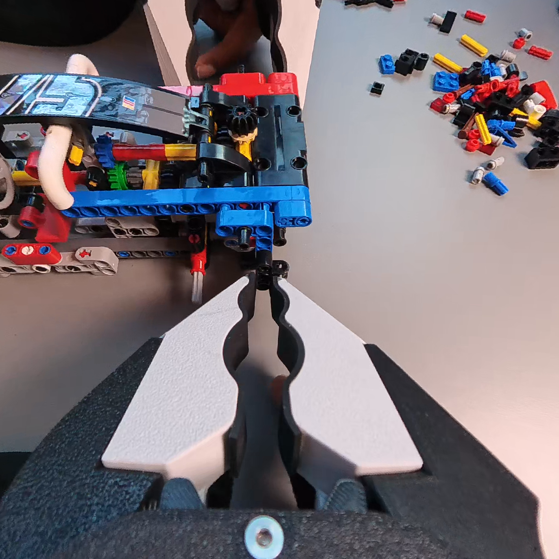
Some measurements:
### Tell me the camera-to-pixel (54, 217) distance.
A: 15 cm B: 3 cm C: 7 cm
A

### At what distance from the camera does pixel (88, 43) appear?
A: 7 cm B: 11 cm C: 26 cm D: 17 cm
C

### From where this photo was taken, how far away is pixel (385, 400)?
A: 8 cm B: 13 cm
A

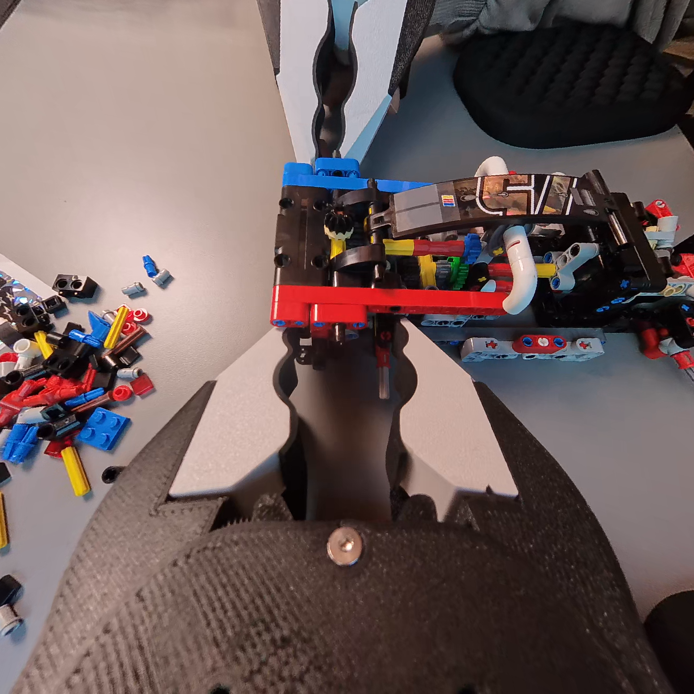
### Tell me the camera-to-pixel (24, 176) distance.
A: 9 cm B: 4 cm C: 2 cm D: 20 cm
D

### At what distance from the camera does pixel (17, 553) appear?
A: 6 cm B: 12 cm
B

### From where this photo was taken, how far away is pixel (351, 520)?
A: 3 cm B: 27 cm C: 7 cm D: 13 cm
D

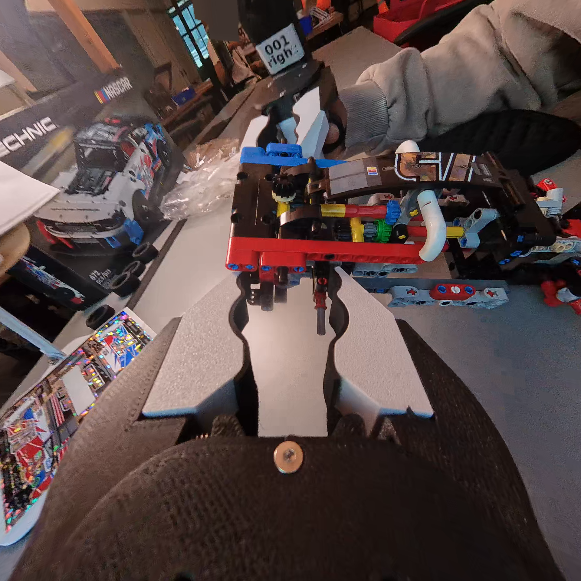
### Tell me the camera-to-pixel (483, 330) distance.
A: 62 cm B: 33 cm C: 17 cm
C

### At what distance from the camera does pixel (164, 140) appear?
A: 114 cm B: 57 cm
B

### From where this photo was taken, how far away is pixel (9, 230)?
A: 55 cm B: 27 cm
B

